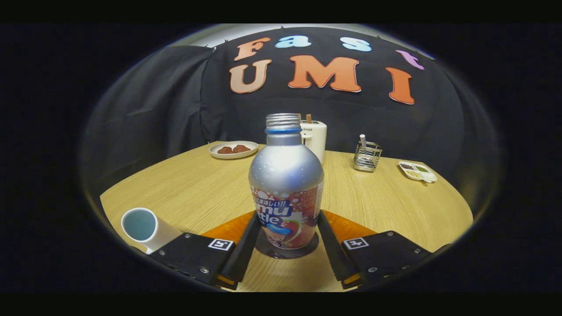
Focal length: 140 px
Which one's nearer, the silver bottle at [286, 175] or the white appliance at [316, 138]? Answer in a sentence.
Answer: The silver bottle is the nearer one.
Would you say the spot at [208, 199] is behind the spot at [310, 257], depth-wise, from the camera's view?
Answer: Yes
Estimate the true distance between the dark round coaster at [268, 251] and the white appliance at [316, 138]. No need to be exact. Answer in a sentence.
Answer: I get 16 in.
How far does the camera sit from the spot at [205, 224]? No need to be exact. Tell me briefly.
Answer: 8 in, roughly.
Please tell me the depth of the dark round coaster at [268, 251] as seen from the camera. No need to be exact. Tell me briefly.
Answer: Depth: 6 in.
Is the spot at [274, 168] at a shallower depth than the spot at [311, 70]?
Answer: Yes
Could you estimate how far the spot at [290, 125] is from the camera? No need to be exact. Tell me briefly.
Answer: Roughly 4 in.
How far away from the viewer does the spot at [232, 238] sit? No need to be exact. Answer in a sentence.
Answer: The camera is 3 in from the spot at [232, 238].
